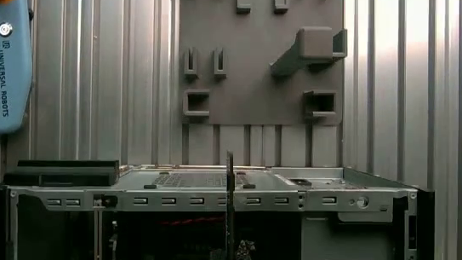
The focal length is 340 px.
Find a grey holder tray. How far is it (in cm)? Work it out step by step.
Position in the image: (263, 36)
Edges: (179, 37), (346, 37)
Apparent size = 346 - 179 = 167 px
True size ≈ 20.1 cm
Depth = focal length · true size / apparent size = 340 · 20.1 / 167 = 40.9 cm
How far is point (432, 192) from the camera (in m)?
0.262
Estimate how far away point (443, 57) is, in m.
0.432
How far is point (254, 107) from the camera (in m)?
0.429
